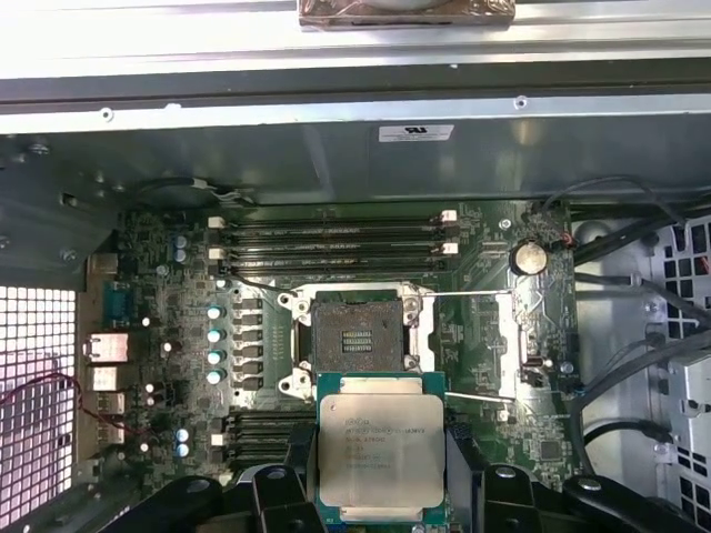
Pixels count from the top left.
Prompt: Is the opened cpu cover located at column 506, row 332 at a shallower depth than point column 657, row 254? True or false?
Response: True

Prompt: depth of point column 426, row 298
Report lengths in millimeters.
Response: About 287 mm.

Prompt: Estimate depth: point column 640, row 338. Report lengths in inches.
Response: Somewhere near 11.7 in.

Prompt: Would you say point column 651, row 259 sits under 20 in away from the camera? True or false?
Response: True

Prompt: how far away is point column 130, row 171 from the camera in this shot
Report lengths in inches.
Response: The camera is 8.7 in from point column 130, row 171.

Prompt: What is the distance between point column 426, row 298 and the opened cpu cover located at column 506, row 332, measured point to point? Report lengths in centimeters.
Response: My estimate is 6.0 cm.

